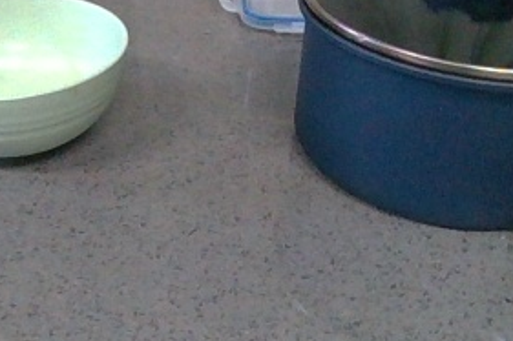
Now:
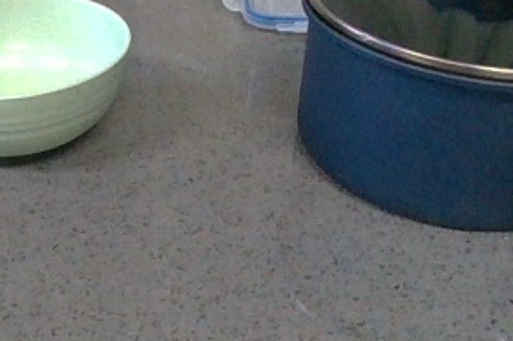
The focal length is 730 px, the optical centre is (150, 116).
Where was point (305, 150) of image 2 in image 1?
[302, 150]
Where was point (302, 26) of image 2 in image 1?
[299, 27]
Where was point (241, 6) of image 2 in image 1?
[239, 7]
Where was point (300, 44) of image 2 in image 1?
[297, 45]
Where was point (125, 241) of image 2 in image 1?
[122, 241]
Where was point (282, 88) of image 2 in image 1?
[279, 88]
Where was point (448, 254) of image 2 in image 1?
[444, 253]
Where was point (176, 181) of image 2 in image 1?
[173, 181]
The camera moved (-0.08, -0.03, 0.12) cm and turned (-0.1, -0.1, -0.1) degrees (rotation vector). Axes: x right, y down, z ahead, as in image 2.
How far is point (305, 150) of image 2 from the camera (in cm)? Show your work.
Match in image 1: (302, 150)
Lens distortion: small
With the camera's turn undone = (302, 150) rotated by (0.1, 0.1, 0.1) degrees = (303, 149)
Shift in x = 303 - 305 = -2 px, too small to triangulate
Depth ≈ 39.7 cm
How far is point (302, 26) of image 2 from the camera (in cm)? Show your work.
Match in image 1: (299, 27)
Lens distortion: small
With the camera's turn undone = (299, 27) rotated by (0.1, 0.1, 0.1) degrees = (301, 26)
Shift in x = 301 - 302 = -1 px, too small to triangulate
Depth ≈ 53.0 cm
